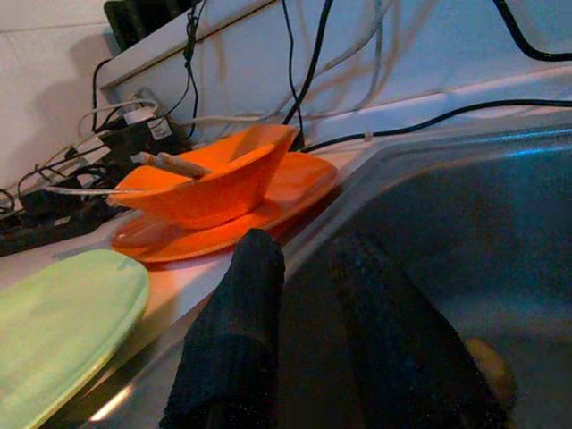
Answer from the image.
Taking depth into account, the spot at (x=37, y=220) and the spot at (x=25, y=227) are 3.7 cm apart.
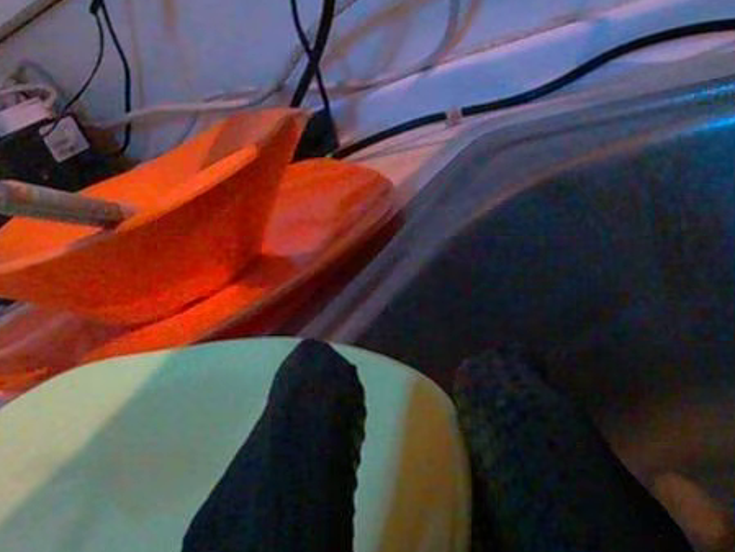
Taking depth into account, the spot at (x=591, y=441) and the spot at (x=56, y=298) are 25.9 cm apart.
